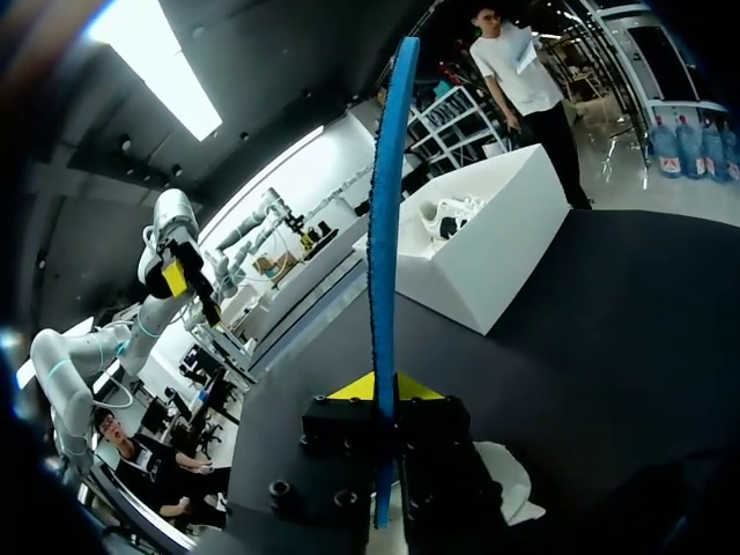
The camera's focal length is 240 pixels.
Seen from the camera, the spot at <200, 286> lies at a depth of 30.9 cm.
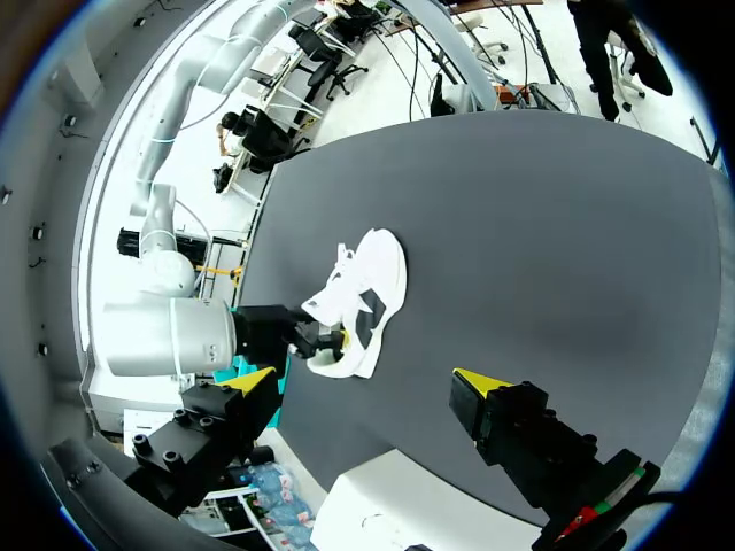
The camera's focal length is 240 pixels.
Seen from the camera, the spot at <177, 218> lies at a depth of 228.8 cm.
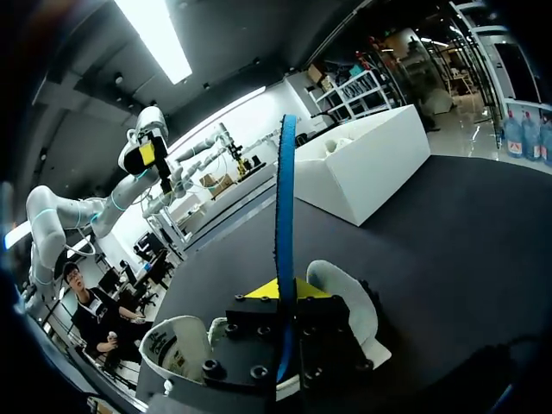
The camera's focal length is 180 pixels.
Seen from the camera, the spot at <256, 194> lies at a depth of 114.6 cm.
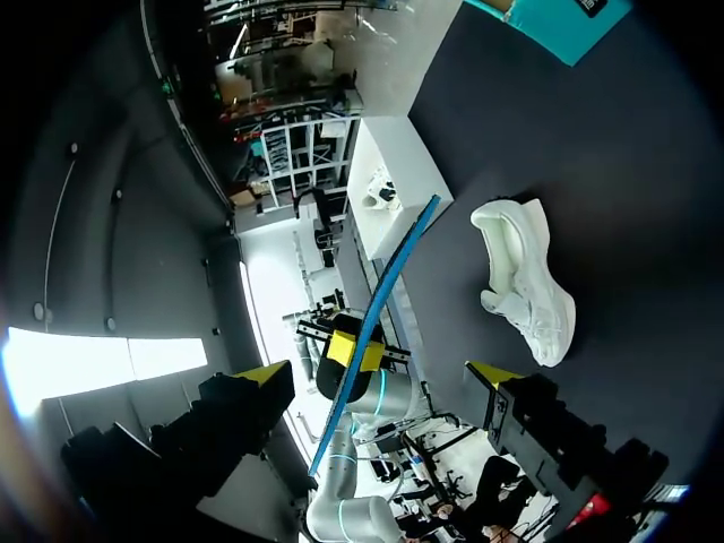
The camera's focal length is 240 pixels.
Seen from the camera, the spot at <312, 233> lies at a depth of 456.2 cm.
